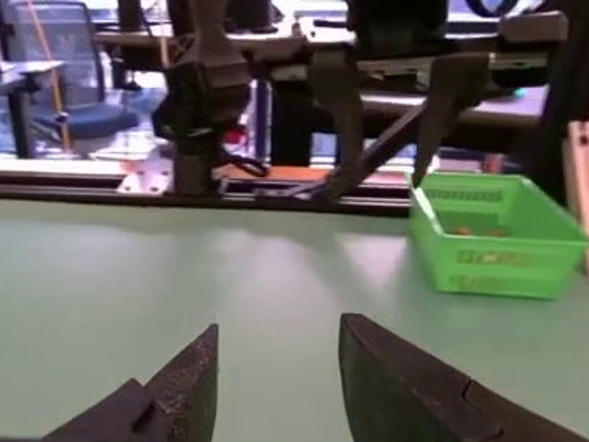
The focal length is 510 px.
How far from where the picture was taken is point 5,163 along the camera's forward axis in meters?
0.632

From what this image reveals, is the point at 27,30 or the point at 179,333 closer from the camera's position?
the point at 179,333

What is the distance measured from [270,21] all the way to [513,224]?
64.4cm

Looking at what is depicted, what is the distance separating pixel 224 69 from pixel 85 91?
2.593 m

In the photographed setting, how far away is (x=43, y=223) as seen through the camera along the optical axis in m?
0.493

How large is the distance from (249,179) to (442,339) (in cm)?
30.2

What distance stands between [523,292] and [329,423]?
219 mm

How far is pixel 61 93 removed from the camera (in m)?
2.125

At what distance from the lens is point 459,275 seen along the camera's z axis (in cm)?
42.0

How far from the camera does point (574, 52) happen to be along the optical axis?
0.497 metres

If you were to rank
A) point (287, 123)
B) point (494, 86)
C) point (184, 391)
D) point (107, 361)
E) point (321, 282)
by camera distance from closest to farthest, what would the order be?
1. point (184, 391)
2. point (107, 361)
3. point (494, 86)
4. point (321, 282)
5. point (287, 123)

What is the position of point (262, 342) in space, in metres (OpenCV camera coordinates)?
(-0.023, 0.085, 0.351)

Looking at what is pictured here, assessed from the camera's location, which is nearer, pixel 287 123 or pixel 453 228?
pixel 453 228

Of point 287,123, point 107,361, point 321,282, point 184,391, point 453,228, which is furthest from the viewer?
point 287,123

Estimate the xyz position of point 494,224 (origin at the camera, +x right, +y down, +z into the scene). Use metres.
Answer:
(0.199, 0.005, 0.548)

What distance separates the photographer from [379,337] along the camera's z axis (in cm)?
9.2

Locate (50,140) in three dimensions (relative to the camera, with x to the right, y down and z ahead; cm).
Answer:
(-109.1, -36.5, 216.3)

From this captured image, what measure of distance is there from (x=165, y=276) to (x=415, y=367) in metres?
0.363

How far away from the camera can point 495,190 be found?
1.772 feet

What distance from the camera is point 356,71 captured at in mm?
350

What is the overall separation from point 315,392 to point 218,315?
10.0cm

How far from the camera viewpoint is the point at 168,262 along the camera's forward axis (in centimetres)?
43.8

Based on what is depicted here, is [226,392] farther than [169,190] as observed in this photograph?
No
